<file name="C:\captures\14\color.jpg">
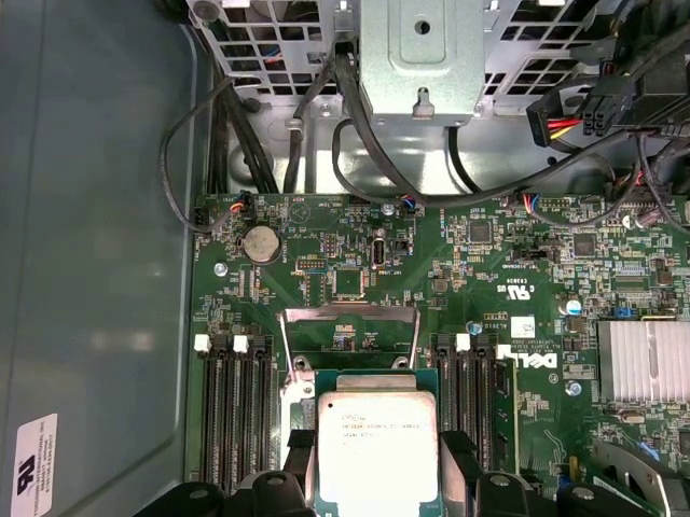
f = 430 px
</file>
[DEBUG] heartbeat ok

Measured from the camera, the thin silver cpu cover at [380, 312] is 23.7 cm away.
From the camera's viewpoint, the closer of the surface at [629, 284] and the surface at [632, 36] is the surface at [632, 36].
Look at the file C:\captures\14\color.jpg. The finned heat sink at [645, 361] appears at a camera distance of 21.9 cm.
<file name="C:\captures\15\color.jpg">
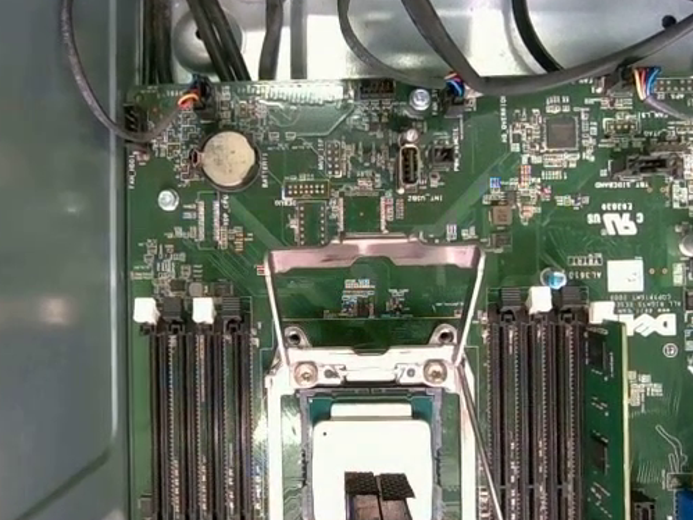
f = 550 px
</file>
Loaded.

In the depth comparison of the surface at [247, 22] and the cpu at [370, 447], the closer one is the cpu at [370, 447].
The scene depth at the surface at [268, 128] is 20.5 cm.
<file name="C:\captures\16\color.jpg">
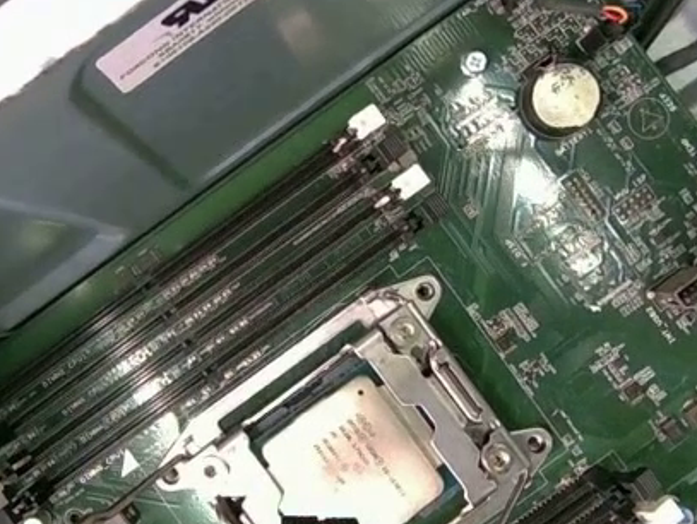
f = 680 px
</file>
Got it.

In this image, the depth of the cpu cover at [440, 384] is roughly 20.0 cm.
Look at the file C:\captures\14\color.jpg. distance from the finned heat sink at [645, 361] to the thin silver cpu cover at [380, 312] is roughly 13.9 cm
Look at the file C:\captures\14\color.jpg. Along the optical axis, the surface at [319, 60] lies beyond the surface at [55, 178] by 8.7 cm.
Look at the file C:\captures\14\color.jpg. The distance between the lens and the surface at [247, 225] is 24.4 cm.
